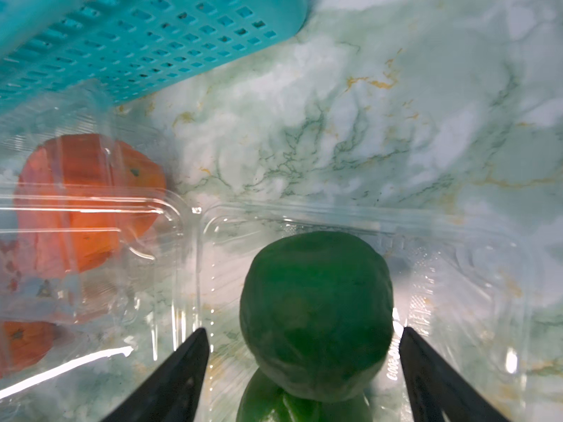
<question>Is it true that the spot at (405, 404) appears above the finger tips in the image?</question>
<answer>Nope.</answer>
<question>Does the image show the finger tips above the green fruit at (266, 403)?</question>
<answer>Yep.</answer>
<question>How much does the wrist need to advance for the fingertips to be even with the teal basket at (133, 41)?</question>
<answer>Estimated 8.1 cm.</answer>
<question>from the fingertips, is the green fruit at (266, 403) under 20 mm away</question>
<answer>Nope.</answer>
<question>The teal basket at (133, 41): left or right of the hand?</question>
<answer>My answer: left.</answer>
